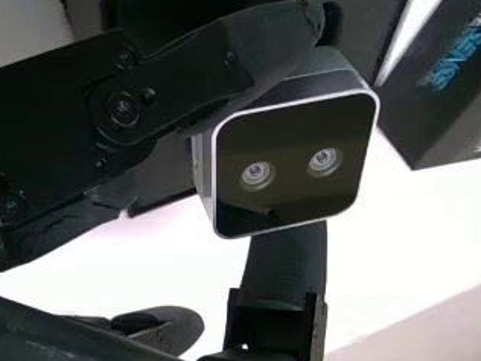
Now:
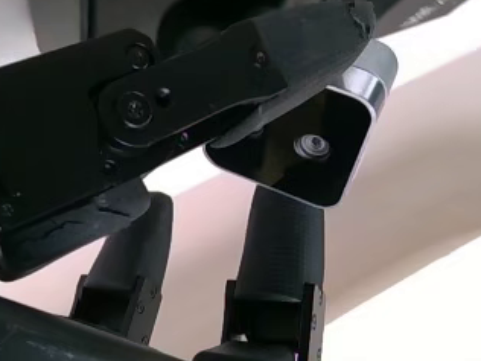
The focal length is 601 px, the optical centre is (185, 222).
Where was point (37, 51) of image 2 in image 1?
hidden
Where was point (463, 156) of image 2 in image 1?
out of view
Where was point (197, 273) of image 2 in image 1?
out of view
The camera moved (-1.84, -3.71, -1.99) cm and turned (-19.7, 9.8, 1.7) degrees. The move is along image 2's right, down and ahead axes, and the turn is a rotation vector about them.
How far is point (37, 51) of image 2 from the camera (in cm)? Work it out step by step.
Match in image 1: hidden, so can't triangulate
Depth ≈ 20.8 cm
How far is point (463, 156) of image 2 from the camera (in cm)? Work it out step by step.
Match in image 1: out of view, so can't triangulate
Depth ≈ 120.4 cm
